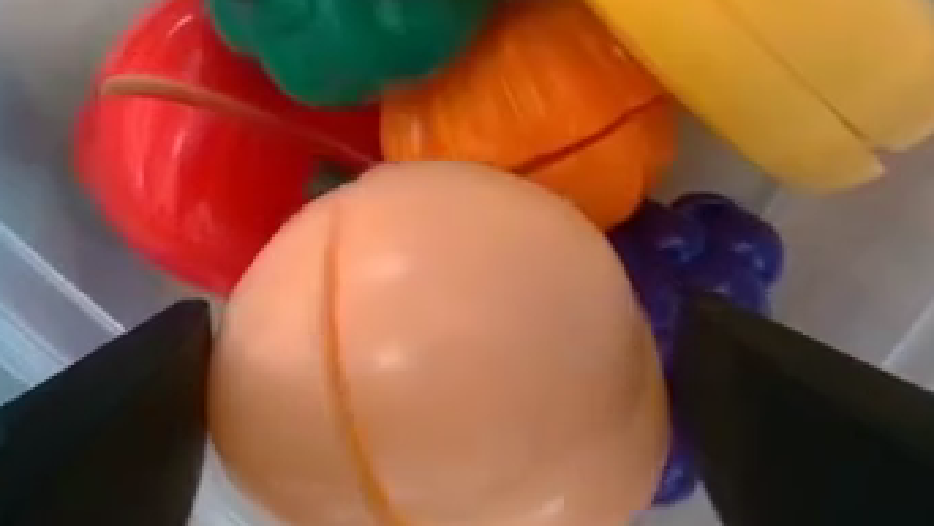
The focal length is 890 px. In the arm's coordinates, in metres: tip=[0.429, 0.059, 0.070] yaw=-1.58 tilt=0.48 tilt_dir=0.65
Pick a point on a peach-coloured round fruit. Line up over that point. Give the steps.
Peach-coloured round fruit: pixel (439, 391)
Spot straight below the gripper: (436, 334)
Error right in the image: about 0.005 m
Error up in the image: about -0.003 m
Image right, in the arm's axes = (cos(yaw), sin(yaw)) = (cos(-1.58), sin(-1.58)) = (-0.009, -1.000)
Image up, in the arm's axes = (-sin(yaw), cos(yaw)) = (1.000, -0.009)
Move = error right * image right + error up * image up = 0.005 * (-0.009, -1.000) + (-0.003) * (1.000, -0.009) = (-0.003, -0.005) m
Target = tip + move = (0.429, 0.059) + (-0.003, -0.005) = (0.426, 0.054) m
Distance to move = sqrt((-0.003)^2 + (-0.005)^2) = 0.006 m
Already lined up (within 0.02 m)? 0.006 < 0.02, so yes
